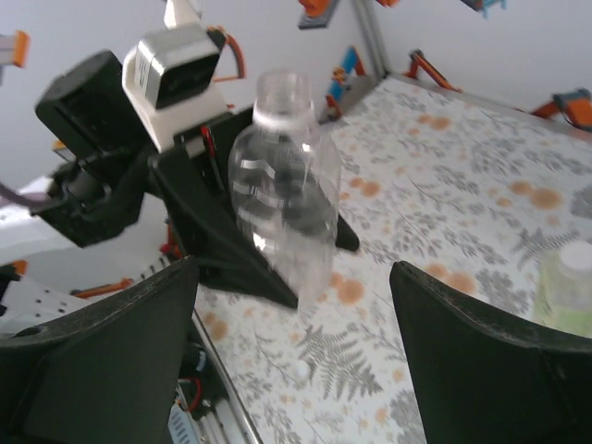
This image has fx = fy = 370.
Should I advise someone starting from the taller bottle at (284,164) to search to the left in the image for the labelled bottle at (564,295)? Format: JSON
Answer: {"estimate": "no"}
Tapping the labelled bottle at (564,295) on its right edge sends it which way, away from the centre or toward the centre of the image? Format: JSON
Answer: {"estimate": "toward the centre"}
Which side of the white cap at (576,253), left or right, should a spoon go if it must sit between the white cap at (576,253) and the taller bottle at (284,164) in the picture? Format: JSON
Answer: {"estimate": "left"}
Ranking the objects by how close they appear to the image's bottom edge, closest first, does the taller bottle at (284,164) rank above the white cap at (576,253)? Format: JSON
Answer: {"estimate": "no"}
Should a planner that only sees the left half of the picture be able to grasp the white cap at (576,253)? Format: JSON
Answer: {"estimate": "no"}
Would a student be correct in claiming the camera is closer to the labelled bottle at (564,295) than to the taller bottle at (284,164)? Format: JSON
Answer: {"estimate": "no"}
